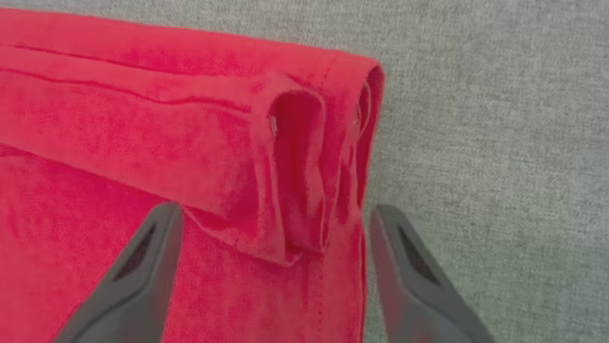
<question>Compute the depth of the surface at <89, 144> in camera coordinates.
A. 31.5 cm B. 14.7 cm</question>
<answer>B.</answer>
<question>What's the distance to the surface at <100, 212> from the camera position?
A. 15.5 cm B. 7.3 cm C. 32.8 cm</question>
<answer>A.</answer>
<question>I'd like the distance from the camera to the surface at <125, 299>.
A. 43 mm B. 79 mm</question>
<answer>B.</answer>
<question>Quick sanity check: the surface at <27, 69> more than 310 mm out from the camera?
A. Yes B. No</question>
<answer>B.</answer>
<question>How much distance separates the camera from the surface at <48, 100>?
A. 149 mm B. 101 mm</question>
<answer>A.</answer>
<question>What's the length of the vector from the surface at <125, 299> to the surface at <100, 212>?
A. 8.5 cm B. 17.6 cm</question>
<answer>A.</answer>
